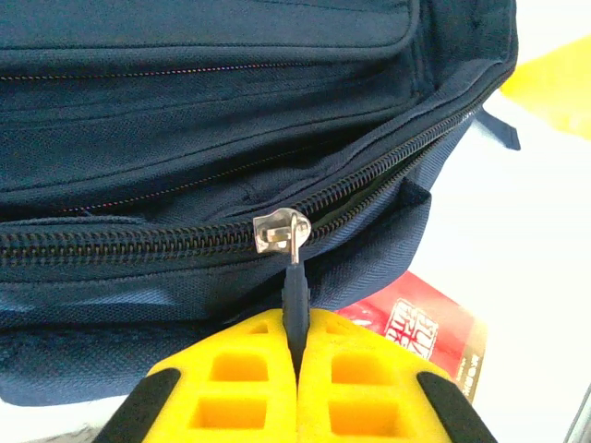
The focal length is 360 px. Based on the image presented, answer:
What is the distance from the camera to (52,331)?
0.307 ft

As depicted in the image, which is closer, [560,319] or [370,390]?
[370,390]

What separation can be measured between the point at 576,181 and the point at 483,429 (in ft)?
1.315

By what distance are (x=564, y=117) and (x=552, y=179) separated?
0.655 feet

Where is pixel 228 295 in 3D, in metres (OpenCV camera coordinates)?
(-0.019, 0.022, 0.107)

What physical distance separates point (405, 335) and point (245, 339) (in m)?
0.163

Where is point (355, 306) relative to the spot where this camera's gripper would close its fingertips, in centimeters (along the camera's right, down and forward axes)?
(3.4, 2.0, 11.0)

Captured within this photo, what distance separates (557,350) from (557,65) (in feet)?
0.737

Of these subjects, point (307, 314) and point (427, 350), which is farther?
point (427, 350)

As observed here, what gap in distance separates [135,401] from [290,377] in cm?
2.5

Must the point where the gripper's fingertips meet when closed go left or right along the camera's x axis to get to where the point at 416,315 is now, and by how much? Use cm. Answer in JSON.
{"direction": "right", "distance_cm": 7.3}

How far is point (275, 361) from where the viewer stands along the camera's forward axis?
6.8 cm

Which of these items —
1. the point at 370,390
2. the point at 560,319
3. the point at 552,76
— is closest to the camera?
the point at 370,390

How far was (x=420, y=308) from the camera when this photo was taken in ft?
0.725

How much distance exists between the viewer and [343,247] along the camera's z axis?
12.1cm

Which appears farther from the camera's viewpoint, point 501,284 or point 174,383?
point 501,284

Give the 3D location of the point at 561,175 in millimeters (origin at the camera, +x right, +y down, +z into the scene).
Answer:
(258, -42, 344)

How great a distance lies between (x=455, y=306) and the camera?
23.4 centimetres

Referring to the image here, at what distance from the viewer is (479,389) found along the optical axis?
0.237 metres

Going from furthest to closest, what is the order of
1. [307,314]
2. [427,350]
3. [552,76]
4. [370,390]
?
[427,350]
[552,76]
[307,314]
[370,390]

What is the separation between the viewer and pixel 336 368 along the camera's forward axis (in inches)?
2.77

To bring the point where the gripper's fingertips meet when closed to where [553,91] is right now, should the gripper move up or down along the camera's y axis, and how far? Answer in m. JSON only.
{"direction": "up", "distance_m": 0.091}

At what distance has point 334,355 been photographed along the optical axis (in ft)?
0.230

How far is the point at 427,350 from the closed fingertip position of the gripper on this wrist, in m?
0.153

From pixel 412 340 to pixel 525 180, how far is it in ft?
0.658

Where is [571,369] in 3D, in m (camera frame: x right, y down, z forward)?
(0.219, 0.118, 0.283)

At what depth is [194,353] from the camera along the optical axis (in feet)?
0.229
